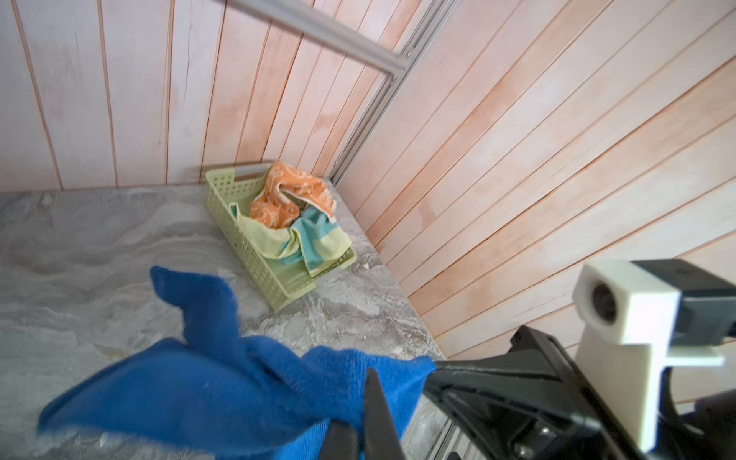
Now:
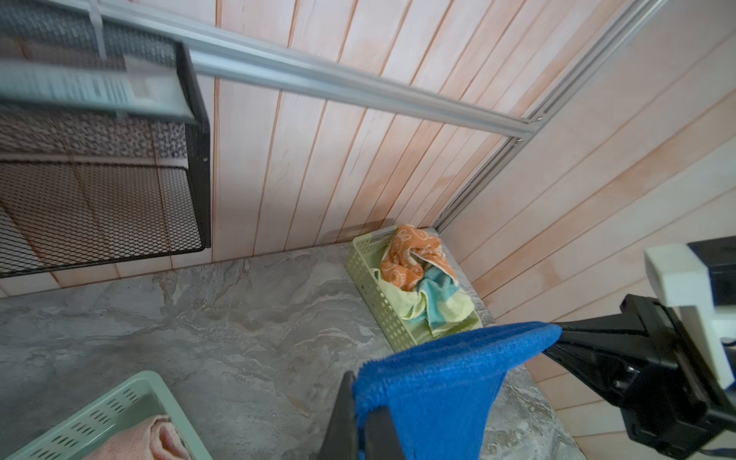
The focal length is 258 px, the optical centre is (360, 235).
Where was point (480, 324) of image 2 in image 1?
[355, 259]
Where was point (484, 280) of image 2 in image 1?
[377, 226]
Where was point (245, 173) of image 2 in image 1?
out of view
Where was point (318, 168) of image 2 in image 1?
[126, 67]
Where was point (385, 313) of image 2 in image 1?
[246, 252]
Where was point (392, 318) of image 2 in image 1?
[252, 256]
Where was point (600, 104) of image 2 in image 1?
[458, 40]
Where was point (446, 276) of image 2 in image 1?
[321, 214]
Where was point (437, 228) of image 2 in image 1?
[332, 178]
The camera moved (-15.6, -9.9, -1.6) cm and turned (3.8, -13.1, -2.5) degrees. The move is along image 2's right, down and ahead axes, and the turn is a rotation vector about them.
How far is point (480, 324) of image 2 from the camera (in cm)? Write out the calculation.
Match in image 1: (355, 259)
Lens distortion: small
Corrected for the turn = (355, 259) rotated by (-3.8, 13.1, 2.5) degrees = (414, 278)
Disparity in x = 414 − 480 = -66 px
Pixels from centre = 414 − 360 = 54 px
Depth = (focal length × move right − pixels from centre × move ahead) / disparity = (258 × (-15.6) − 54 × (-1.6)) / (-66) = (-4024.8 − (-86.4)) / (-66) = -3938.4 / (-66) = 59.7 cm
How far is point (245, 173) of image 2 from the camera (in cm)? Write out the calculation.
Match in image 1: out of view, so can't triangulate
Depth by eye ≈ 39.8 cm
